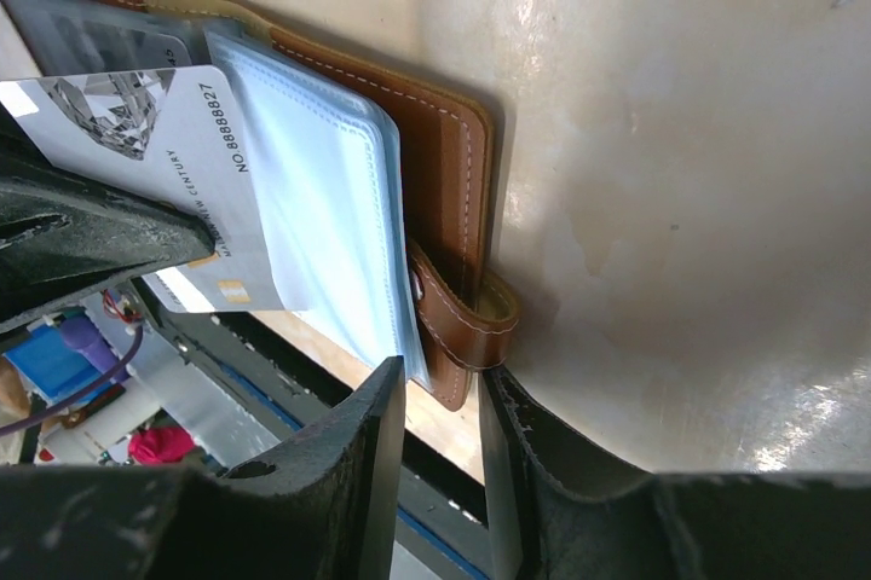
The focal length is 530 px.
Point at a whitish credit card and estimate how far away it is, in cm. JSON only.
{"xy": [137, 127], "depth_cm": 12.8}
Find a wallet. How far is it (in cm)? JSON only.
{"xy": [465, 301], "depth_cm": 12.3}
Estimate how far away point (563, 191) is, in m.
0.10
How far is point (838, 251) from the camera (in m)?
0.07
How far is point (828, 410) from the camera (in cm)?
8.9
